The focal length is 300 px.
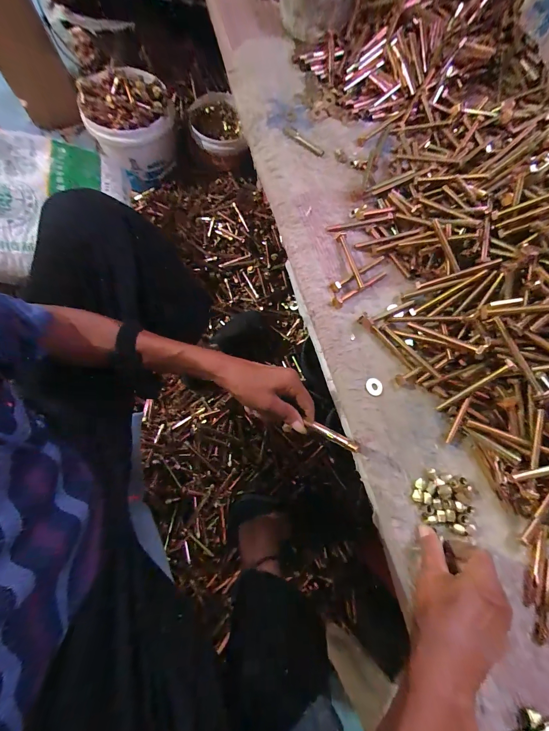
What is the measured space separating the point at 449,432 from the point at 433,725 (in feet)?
0.923

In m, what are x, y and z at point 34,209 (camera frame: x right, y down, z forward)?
(-0.513, -0.333, 0.642)

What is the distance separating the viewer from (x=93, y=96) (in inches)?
33.77

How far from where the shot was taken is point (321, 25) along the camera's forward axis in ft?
1.906

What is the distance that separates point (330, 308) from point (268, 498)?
46.3 centimetres

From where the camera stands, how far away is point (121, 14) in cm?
89.3

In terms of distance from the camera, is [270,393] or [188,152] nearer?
[270,393]

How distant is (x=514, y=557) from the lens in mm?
364

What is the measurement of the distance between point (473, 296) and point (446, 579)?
34.5 cm

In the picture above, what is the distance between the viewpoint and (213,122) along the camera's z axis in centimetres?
107.7

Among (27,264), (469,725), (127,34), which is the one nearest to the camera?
(469,725)

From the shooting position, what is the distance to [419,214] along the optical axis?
1.571 feet

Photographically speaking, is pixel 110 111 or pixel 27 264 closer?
pixel 27 264

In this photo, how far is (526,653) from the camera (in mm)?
330

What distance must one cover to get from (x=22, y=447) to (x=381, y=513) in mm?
391

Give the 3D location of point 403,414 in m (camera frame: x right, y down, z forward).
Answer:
(0.174, 0.066, 0.405)

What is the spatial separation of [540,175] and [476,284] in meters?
0.149

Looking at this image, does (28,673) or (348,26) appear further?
(348,26)

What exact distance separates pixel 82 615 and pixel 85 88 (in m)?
1.241

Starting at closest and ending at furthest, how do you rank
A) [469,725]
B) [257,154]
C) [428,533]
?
[469,725], [428,533], [257,154]

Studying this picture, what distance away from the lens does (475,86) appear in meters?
0.628

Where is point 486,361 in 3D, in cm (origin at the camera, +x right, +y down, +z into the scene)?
(27.6, -0.5, 39.0)

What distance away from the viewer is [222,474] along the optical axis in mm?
695
